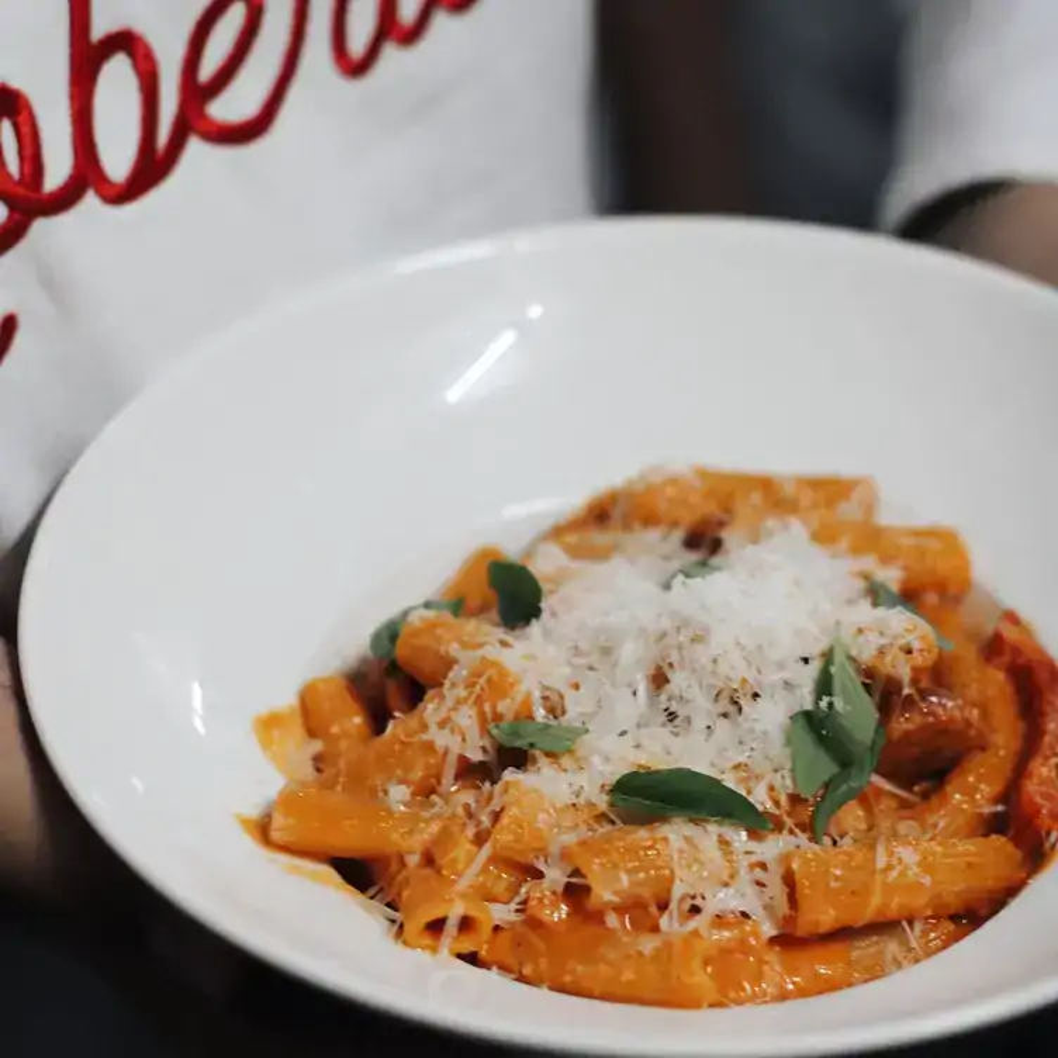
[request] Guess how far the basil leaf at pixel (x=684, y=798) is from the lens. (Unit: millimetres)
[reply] Looks like 379 millimetres.
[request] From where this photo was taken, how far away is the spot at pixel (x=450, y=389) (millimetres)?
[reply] 484 millimetres, roughly.
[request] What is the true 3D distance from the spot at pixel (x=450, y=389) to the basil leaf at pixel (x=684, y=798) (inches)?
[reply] Straight line: 5.6 inches.
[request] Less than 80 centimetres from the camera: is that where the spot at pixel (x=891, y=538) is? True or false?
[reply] true
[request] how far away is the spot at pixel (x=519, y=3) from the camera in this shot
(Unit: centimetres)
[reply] 53.0 centimetres, roughly.
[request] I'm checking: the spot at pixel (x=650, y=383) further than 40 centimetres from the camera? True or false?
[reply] true
